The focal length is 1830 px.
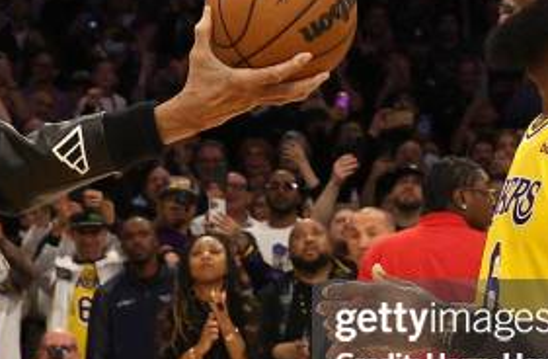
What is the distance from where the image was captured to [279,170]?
10.1 m

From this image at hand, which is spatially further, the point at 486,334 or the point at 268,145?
the point at 268,145

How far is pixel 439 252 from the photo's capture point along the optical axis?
23.2ft

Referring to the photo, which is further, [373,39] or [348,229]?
[373,39]

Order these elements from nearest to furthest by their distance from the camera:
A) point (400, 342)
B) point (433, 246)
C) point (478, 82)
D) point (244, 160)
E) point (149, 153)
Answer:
point (149, 153) → point (400, 342) → point (433, 246) → point (244, 160) → point (478, 82)

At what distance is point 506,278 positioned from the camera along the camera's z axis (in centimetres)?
377

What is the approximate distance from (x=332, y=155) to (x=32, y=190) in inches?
319

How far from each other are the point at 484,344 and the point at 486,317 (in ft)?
0.26

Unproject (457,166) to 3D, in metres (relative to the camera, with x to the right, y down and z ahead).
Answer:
(0.73, -0.05, 7.27)

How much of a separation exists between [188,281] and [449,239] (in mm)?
1405

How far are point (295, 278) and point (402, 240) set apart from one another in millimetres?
1317

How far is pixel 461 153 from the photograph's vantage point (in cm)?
1184

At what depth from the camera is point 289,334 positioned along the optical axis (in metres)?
8.26

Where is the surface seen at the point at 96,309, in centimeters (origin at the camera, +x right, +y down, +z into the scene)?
(-84, 61, 860)

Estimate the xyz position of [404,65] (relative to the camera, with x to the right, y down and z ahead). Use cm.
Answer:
(90, -79, 1265)

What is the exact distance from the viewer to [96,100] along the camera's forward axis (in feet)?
36.9

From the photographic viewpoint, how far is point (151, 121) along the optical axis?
323 cm

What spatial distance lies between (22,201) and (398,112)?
26.9ft

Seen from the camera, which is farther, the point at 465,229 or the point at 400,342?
the point at 465,229

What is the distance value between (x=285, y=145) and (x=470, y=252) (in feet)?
11.9

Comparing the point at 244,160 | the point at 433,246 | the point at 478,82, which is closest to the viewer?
the point at 433,246

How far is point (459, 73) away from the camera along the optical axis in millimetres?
12908

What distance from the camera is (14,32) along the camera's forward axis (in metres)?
12.9
